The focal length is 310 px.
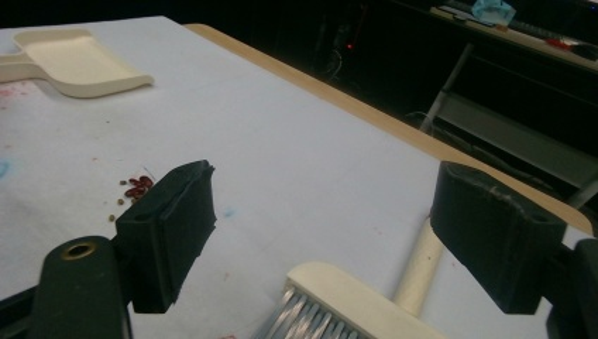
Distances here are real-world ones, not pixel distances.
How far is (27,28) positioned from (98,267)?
557 mm

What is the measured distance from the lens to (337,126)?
1.395 ft

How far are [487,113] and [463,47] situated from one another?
34.5 cm

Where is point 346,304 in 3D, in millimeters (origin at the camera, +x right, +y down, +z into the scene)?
(31, 89, 202)

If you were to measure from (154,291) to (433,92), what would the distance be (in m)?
1.772

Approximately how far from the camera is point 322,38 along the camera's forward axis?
1.630 meters

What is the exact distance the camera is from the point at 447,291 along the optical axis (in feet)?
0.837

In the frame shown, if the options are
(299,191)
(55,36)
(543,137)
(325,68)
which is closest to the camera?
(299,191)

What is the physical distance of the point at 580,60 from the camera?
92.3cm

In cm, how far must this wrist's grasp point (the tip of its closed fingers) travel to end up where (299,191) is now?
19.8

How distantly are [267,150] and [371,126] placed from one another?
176 millimetres

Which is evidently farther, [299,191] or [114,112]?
[114,112]

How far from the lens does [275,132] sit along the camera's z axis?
1.255ft

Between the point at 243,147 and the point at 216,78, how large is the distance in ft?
0.562

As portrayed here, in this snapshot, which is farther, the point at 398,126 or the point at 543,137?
the point at 543,137

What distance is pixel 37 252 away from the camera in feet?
0.679

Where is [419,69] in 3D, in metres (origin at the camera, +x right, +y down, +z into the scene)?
(0.642, -0.526, 1.619)

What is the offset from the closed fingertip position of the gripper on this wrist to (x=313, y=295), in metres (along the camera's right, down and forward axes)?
(0.001, 0.077, 0.091)

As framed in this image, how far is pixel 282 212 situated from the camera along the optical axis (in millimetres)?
282

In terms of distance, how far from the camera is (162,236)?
0.222 ft

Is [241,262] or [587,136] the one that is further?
[587,136]

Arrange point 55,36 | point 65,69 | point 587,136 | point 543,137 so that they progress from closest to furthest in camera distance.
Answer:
1. point 65,69
2. point 55,36
3. point 587,136
4. point 543,137

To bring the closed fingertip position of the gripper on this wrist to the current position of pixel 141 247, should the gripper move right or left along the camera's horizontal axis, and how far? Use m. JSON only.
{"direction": "left", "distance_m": 0.042}

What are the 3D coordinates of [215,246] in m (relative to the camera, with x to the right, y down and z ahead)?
(-0.065, 0.061, 0.240)

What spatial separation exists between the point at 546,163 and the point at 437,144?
137.4cm

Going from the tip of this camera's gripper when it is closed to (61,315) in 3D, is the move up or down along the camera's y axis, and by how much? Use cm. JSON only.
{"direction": "down", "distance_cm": 1.6}

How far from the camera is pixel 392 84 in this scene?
68.92 inches
